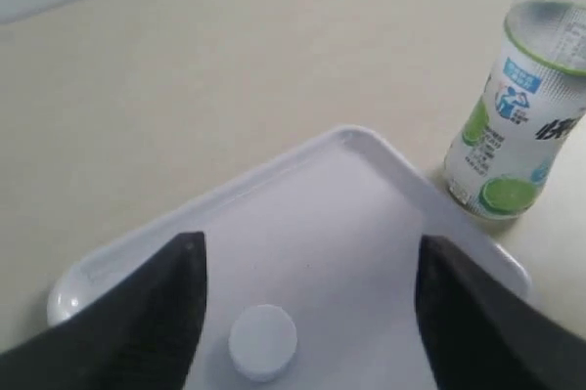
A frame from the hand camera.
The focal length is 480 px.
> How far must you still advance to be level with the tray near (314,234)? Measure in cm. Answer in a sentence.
Counting only the direction the gripper points, the tray is ahead of the jaw tips by 19.6 cm.
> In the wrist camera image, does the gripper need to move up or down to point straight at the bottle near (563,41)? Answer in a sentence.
For the jaws to point directly at the bottle, the camera frame direction is up.
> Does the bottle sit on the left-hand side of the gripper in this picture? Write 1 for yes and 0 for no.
0
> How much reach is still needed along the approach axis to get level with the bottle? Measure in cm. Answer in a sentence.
Projected onto the approach axis, the distance from the fingertips to the bottle comes to 14.3 cm.
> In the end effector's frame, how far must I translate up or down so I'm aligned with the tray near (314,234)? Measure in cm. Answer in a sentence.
For the arm to point straight at the tray near (314,234), its up/down shift in the gripper frame is 11.0 cm down.
